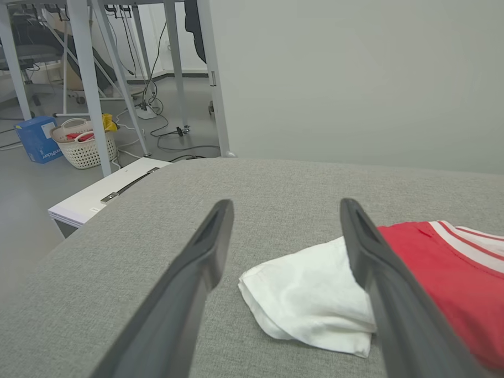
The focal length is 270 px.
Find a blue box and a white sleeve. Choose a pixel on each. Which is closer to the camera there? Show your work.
Blue box: pixel (33, 129), depth ≈ 124.9 cm
White sleeve: pixel (306, 299), depth ≈ 20.5 cm
Compare the depths: 20.5 < 124.9
Answer: white sleeve
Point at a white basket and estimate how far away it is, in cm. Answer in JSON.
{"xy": [80, 152], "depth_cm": 121.3}
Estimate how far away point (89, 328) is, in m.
0.211
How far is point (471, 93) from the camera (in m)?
0.512
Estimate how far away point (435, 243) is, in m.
0.243
